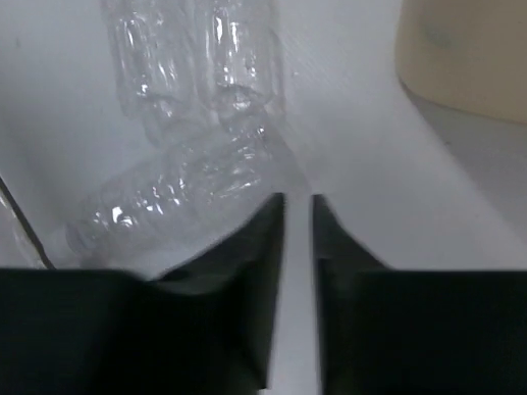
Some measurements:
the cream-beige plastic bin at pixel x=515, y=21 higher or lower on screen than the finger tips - Higher.
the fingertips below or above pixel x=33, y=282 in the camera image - Above.
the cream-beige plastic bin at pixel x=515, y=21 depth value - 20 cm.
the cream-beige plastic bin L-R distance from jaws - Right 11 cm.
